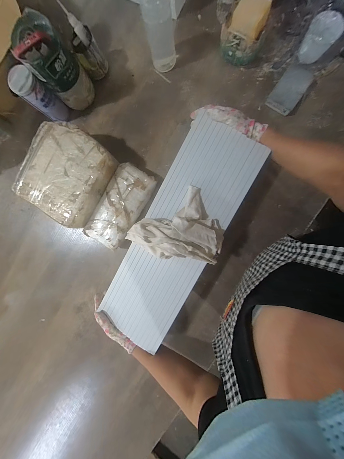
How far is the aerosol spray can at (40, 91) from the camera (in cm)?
43.4
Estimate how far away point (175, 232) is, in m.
0.315
